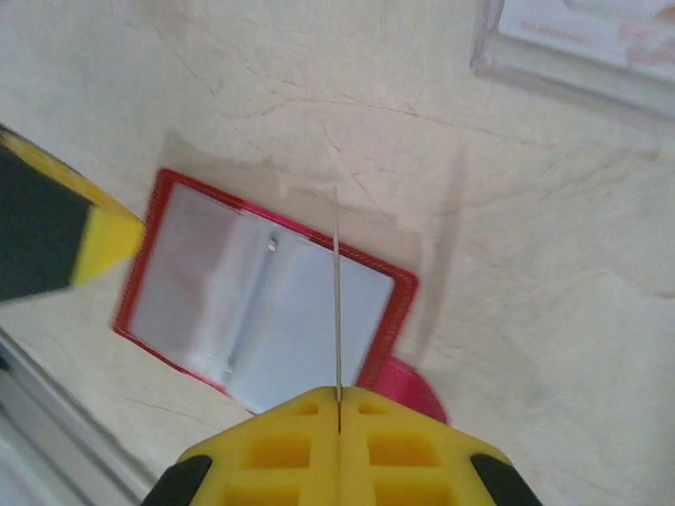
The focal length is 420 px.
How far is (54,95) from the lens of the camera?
10.76 inches

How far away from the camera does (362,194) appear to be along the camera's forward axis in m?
0.200

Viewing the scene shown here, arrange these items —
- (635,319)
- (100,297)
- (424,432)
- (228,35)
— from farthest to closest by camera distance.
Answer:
(100,297) > (228,35) > (635,319) > (424,432)

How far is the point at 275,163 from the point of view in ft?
0.710

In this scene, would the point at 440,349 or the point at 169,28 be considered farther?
the point at 169,28

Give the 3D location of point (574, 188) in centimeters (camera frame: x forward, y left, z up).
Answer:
(16.9, -9.9, 2.7)

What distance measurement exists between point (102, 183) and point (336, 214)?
0.521 feet

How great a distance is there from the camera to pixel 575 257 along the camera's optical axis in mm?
169

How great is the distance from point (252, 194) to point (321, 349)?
89 millimetres

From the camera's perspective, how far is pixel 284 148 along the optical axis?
0.215 m

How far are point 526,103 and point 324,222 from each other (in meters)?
0.104

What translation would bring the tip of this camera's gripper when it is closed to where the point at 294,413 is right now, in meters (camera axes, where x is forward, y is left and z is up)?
(-0.016, 0.009, 0.005)

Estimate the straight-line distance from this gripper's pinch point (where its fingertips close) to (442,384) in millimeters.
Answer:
110

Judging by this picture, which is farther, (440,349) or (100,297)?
(100,297)

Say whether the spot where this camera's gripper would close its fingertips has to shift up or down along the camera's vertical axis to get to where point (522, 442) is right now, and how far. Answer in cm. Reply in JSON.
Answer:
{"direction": "down", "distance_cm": 4.6}

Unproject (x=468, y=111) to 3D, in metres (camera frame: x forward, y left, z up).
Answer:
(0.182, -0.060, 0.063)

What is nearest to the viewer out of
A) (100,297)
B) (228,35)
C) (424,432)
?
(424,432)

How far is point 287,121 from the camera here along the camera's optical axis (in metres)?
0.214

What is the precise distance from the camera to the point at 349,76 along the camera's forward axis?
0.661 feet

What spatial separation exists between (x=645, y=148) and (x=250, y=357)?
198mm

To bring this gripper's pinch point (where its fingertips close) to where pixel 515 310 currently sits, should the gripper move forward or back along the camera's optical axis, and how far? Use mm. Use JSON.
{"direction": "forward", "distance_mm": 85}

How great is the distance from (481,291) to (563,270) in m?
0.034

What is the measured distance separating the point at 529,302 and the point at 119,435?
0.825 feet

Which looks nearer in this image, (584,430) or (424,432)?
(424,432)

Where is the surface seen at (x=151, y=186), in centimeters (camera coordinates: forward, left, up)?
(24.6, 10.8, 4.1)

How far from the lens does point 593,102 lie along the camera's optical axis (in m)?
0.166

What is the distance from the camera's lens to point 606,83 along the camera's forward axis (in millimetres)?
164
